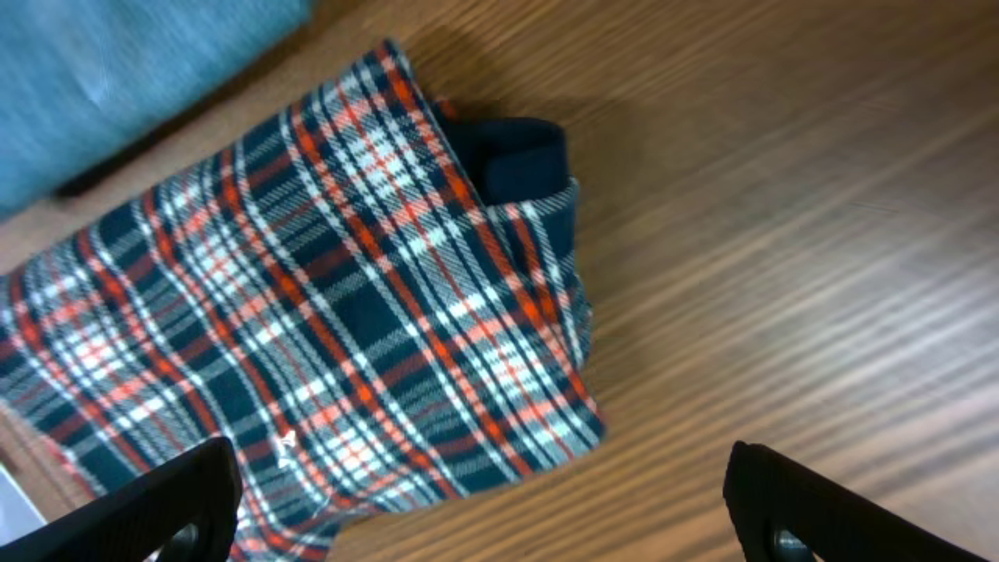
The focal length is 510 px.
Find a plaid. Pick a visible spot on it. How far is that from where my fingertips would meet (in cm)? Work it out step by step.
Where the fingertips would meet: at (493, 465), depth: about 9.5 cm
Plaid: at (317, 305), depth: about 19.3 cm
Ahead = object depth - fingertip depth = 19.3 - 9.5 = 9.8 cm
Right of the fingertips: about -6.7 cm
Down from the fingertips: about -2.5 cm
Total distance = sqrt(ahead^2 + right^2 + down^2) = sqrt(9.8^2 + (-6.7)^2 + (-2.5)^2) = 12.1 cm
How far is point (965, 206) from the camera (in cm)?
20.0
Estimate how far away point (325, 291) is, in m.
0.191
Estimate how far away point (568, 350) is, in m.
0.192
